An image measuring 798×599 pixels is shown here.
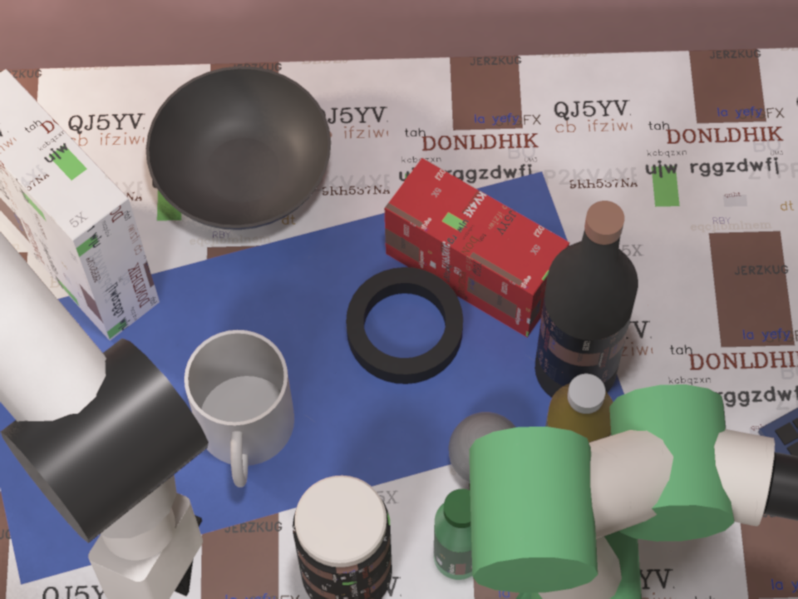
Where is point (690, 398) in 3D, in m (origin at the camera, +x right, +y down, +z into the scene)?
(0.213, 0.072, 1.366)

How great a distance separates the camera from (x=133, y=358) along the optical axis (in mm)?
1153

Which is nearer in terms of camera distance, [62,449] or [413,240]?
[62,449]

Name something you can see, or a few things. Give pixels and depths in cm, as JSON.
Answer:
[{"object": "bottle", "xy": [587, 304], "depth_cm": 153.4}, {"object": "jar", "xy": [343, 540], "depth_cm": 150.5}]

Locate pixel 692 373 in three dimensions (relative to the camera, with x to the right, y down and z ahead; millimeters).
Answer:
(271, 68, 1728)

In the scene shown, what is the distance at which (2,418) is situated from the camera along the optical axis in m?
1.714

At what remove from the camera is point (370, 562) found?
151.7 centimetres

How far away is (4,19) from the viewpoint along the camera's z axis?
6.757 feet

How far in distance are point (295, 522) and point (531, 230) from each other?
14.18 inches

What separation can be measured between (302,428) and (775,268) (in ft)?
1.549

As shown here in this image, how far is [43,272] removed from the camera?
5.830ft

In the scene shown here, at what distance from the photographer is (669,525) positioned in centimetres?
137.1

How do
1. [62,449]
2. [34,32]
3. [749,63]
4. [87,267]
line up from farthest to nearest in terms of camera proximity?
[34,32]
[749,63]
[87,267]
[62,449]

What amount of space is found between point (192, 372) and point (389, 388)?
0.632 ft

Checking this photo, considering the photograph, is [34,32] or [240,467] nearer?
[240,467]

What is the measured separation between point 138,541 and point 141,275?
1.628 ft

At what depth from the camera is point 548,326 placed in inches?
63.23

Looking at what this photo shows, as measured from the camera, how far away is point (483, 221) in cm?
168.8
